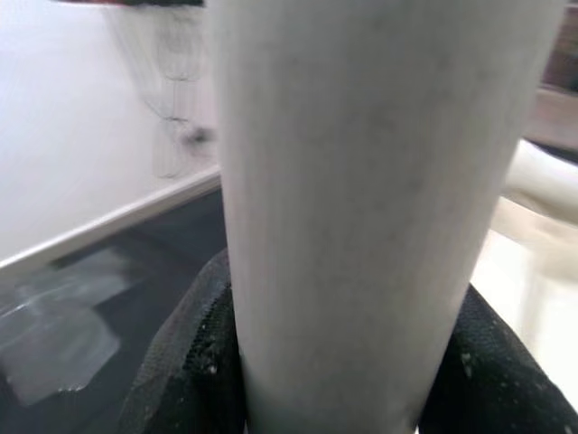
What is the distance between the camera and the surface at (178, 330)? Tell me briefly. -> Estimated at 6.0 cm.
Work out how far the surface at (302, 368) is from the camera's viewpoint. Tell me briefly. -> Depth: 5.4 cm.
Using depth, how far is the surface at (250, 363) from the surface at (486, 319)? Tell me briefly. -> Around 4.0 cm, point to point.
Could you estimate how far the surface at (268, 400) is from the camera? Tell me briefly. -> That's 6.0 cm.
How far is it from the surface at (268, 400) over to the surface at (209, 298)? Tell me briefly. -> The distance is about 1.9 cm.
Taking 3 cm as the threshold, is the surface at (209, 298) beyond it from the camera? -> Yes
